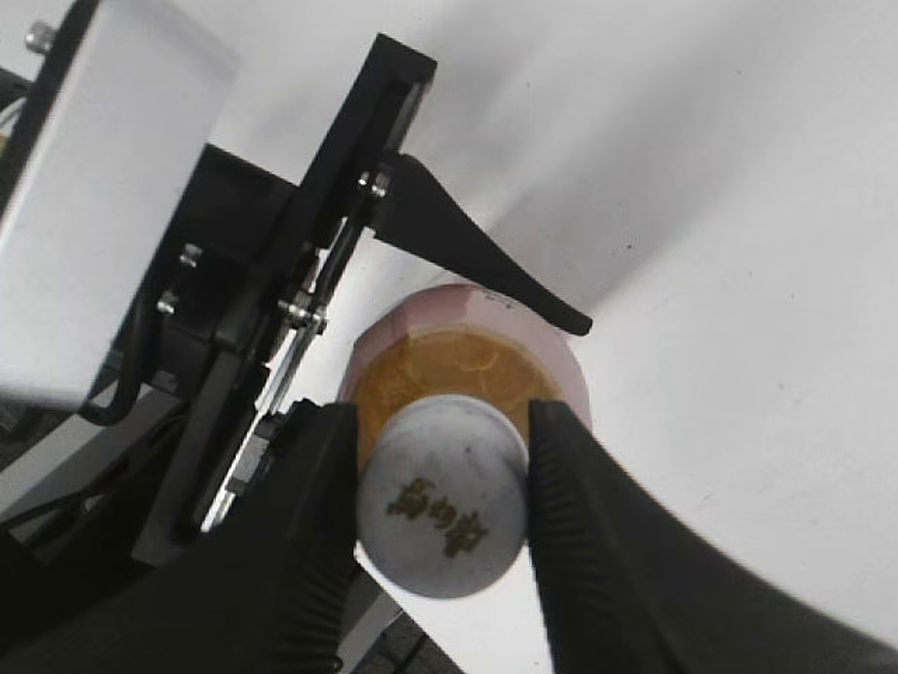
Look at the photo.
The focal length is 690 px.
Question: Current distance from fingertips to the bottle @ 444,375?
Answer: 1.1 in away.

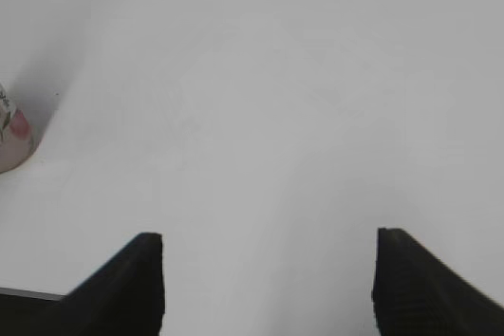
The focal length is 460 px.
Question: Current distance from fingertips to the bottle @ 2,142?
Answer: 14.4 in away.

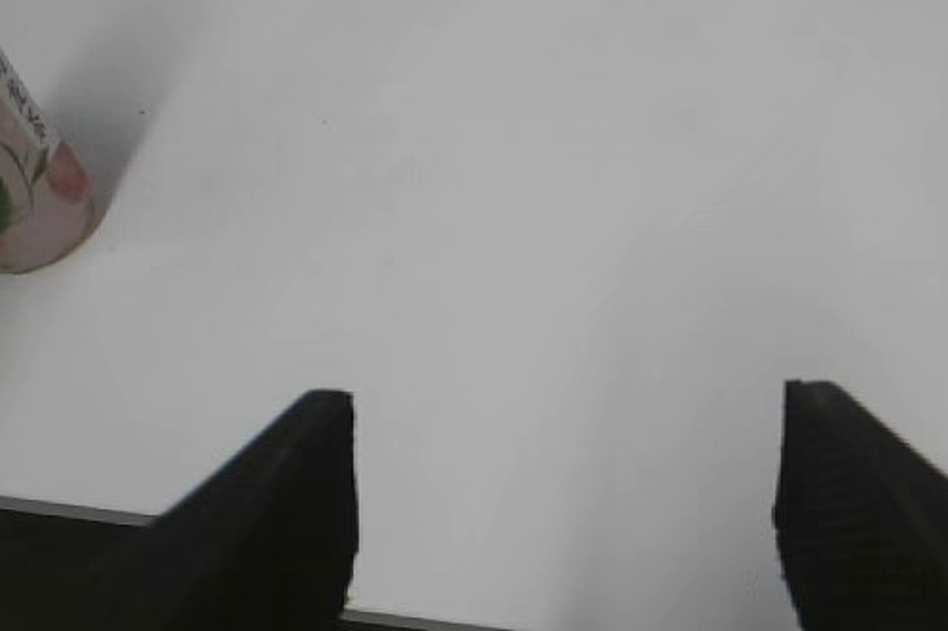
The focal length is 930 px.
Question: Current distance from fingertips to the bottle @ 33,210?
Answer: 14.4 in away.

